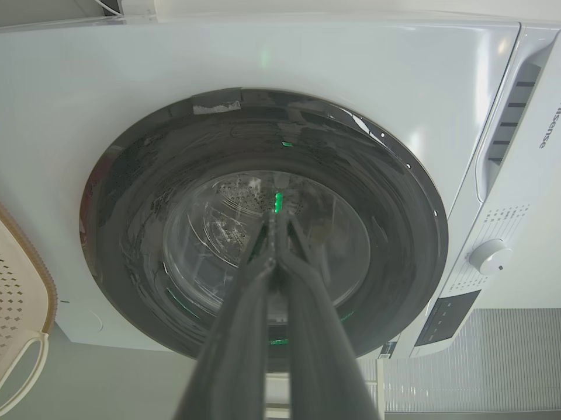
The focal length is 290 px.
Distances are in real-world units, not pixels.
From the point at <491, 198> to the point at <419, 151> it is 16.3 centimeters.
The photo places the point at <309, 52> at a depth of 27.1 centimeters.
Measured in 3D, the distance from the point at <504, 189> to the point at <36, 111> is 60.9 centimeters.
In this image, the point at <491, 198> is behind the point at <392, 150> by roughly 10.0 centimeters.
In this image, the depth of the point at <36, 111> is roughly 32.9 centimeters.
